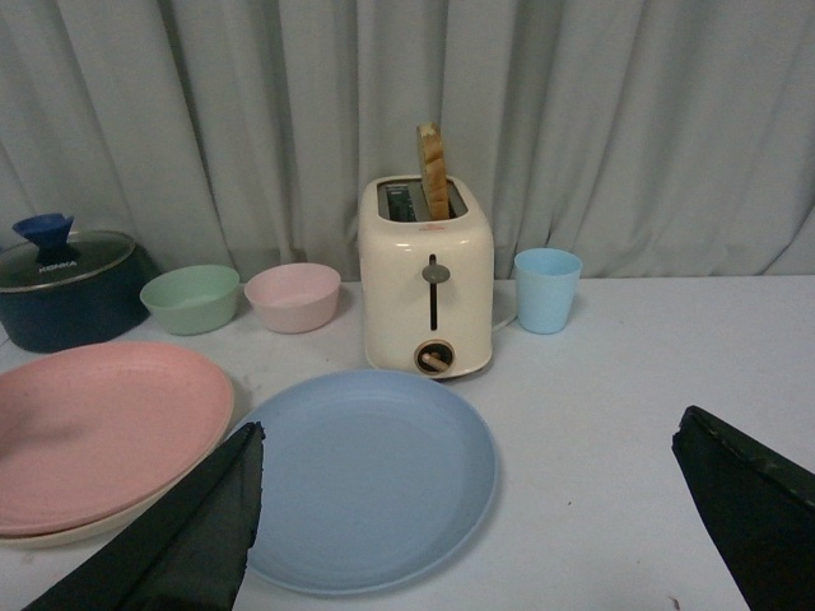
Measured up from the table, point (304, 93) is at 26.2 cm.
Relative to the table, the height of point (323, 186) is 15.4 cm.
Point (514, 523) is 0.0 cm above the table.
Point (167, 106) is 25.3 cm above the table.
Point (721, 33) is 31.3 cm above the table.
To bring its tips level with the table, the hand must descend 26.1 cm.
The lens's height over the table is 33.1 cm.
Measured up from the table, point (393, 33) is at 32.0 cm.
